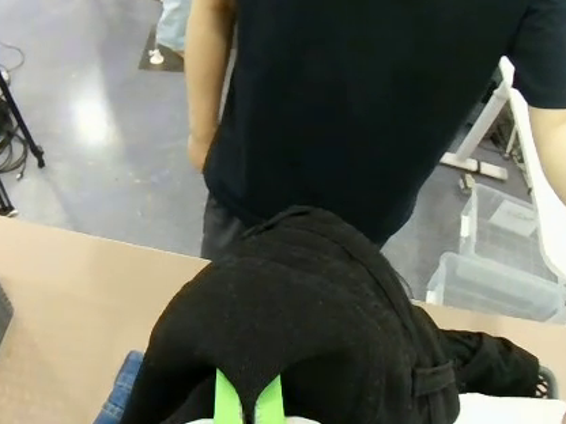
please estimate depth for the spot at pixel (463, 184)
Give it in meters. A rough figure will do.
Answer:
2.02 meters
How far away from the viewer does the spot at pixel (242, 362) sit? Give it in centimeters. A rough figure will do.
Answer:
11 centimeters
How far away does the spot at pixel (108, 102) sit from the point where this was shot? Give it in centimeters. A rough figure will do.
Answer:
198 centimeters
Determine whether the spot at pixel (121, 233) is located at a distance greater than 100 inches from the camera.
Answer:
Nope
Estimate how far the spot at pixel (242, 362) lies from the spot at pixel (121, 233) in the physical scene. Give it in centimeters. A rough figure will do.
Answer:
161 centimeters
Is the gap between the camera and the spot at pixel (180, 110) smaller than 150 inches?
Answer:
Yep
